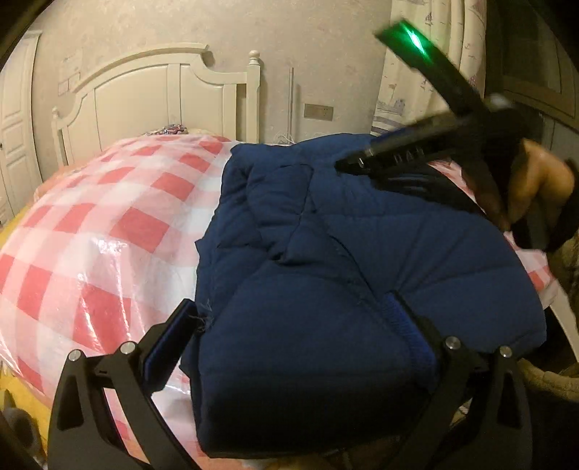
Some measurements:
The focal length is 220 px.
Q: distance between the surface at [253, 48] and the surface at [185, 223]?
118.8 cm
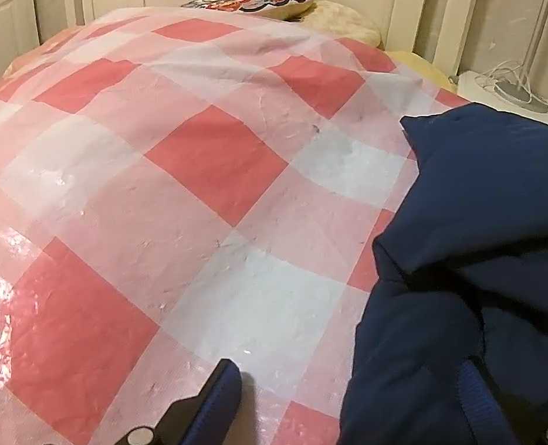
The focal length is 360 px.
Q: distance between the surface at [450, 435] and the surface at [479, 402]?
1.3 cm
